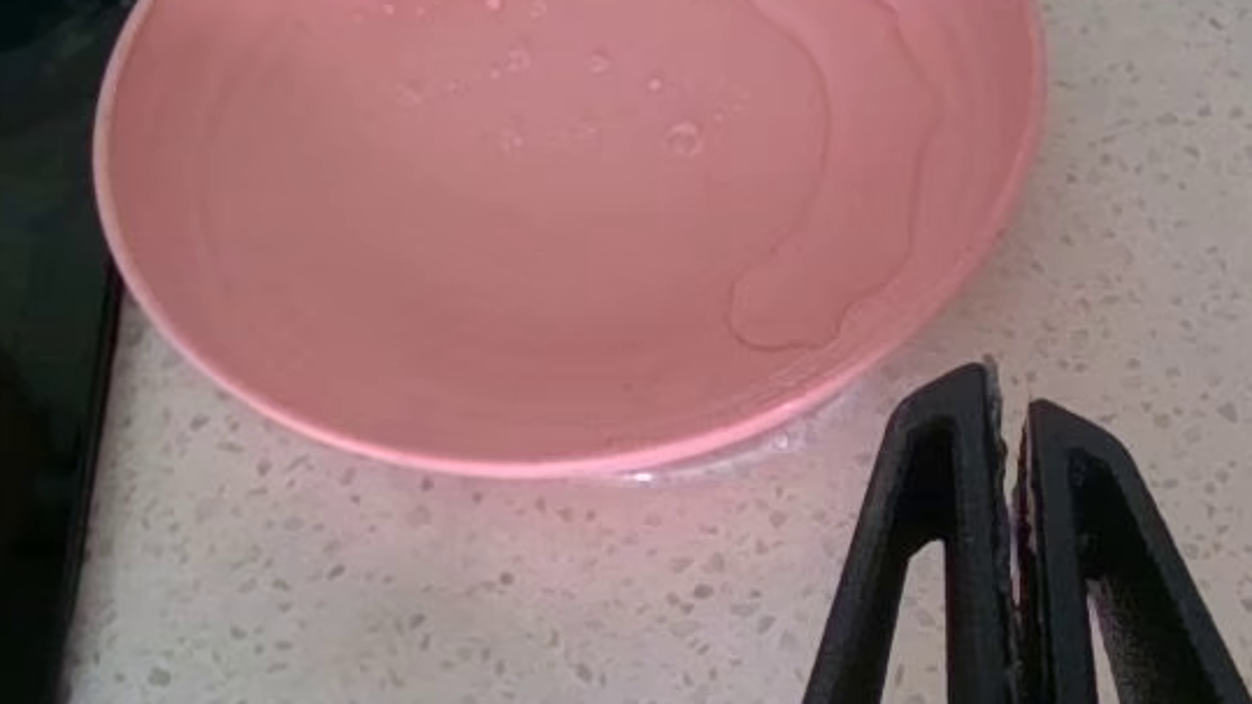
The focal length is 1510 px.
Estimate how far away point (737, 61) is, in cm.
36.7
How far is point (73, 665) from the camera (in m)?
0.293
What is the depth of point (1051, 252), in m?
0.334
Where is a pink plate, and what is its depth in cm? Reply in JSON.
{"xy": [579, 89], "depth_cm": 36.5}
